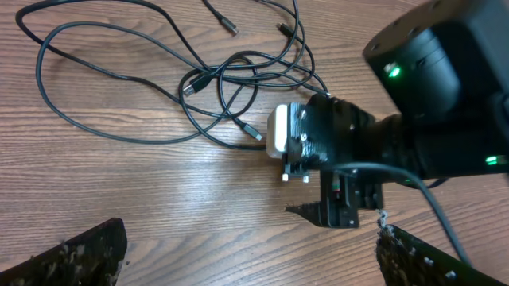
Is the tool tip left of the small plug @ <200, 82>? no
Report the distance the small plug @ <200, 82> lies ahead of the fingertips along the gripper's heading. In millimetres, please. 280
